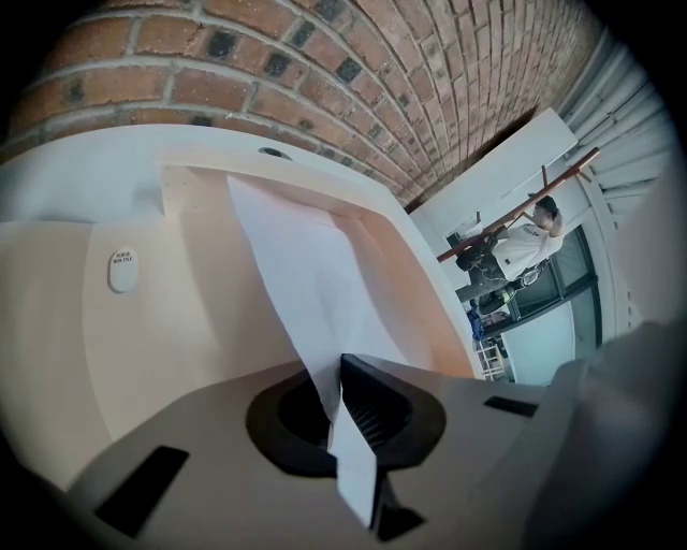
depth of the spot at pixel (204, 376): 0.061 m
the spot at pixel (271, 139) to the spot at pixel (208, 233) straight line: 0.258 m
the spot at pixel (252, 316) vs the spot at pixel (271, 139) farther: the spot at pixel (271, 139)
